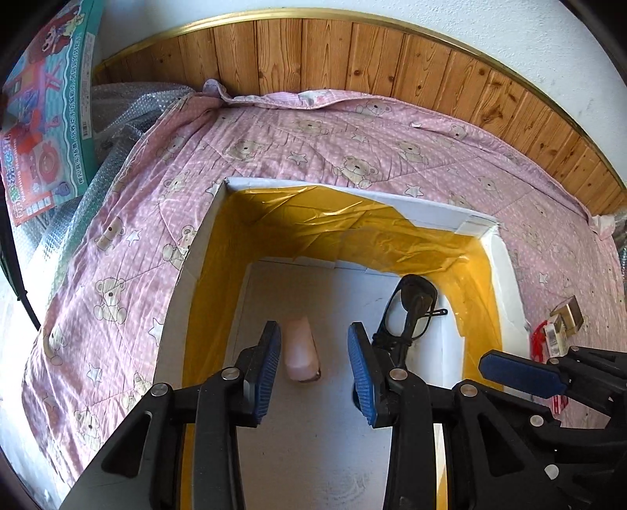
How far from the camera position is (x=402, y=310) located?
22.2cm

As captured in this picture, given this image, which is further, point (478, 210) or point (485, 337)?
point (478, 210)

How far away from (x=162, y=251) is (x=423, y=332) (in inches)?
12.16

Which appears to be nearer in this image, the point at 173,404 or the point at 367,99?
the point at 173,404

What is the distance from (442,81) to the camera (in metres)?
0.312

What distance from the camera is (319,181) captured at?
315 mm

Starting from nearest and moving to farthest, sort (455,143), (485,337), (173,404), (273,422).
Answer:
(173,404)
(485,337)
(273,422)
(455,143)

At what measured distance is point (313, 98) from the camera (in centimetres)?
39.6

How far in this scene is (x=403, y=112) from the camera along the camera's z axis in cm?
38.8

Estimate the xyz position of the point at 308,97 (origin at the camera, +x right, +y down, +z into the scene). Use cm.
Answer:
(-0.9, -33.7, 39.8)

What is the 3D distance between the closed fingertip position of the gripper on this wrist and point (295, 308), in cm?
10.8

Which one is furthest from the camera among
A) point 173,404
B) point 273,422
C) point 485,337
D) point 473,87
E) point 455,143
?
point 455,143

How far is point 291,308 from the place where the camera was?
23.7 cm

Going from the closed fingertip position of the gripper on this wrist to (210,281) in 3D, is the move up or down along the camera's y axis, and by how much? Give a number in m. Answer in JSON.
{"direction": "up", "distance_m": 0.024}

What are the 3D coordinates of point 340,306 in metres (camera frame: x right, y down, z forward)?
(0.027, 0.041, 0.241)

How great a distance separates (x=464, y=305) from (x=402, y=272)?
0.245 feet

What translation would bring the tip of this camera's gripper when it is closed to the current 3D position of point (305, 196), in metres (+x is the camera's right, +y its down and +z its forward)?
(-0.005, -0.085, 0.038)

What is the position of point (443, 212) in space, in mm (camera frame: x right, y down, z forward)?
(97, -40, 158)

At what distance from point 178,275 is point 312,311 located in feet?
0.461

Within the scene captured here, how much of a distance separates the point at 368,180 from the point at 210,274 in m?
0.252

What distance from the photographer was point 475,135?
37.1 centimetres

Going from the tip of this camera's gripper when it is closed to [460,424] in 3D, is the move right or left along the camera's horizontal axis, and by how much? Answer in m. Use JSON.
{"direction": "right", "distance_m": 0.049}

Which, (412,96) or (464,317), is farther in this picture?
(412,96)

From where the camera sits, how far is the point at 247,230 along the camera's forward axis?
21.1 centimetres

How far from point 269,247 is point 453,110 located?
0.467 m

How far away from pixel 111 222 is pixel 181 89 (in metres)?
0.318

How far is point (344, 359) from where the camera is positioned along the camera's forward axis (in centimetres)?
21.6
